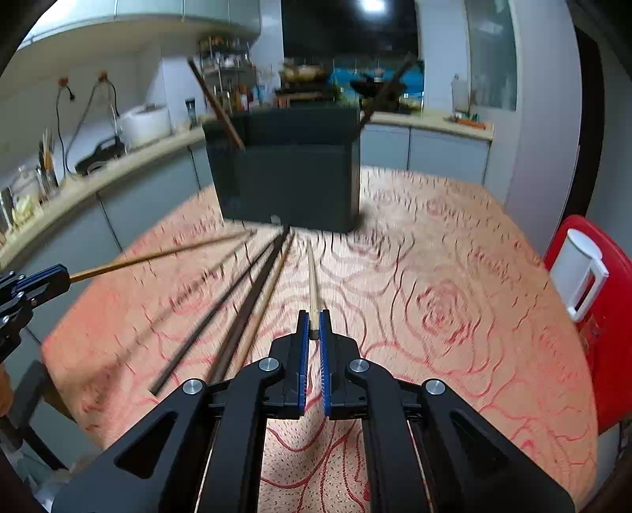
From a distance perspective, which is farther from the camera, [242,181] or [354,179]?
[242,181]

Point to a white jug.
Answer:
(579,272)

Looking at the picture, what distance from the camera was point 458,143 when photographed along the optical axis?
2.766 feet

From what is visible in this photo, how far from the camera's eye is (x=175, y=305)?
0.744 ft

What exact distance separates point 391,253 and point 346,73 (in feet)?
5.035

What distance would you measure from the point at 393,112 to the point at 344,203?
1098 millimetres

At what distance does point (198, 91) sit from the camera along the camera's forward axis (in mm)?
1088

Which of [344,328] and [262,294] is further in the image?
[262,294]

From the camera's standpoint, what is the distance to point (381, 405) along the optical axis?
54 millimetres

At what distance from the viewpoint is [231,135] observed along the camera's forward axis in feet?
0.881

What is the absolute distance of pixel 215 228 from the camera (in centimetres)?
35.2

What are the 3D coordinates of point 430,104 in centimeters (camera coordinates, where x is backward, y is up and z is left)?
(-118.3, 98.2, -73.8)

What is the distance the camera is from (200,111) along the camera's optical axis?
1.162 metres

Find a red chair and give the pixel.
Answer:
[600, 316]

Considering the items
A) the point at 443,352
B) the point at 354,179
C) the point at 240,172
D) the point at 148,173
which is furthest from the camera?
the point at 148,173

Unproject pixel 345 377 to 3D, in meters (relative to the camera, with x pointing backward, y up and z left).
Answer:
(-0.068, -0.036, -0.010)

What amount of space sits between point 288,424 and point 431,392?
0.120 metres

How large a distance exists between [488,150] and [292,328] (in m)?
1.134

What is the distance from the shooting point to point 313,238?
312 mm
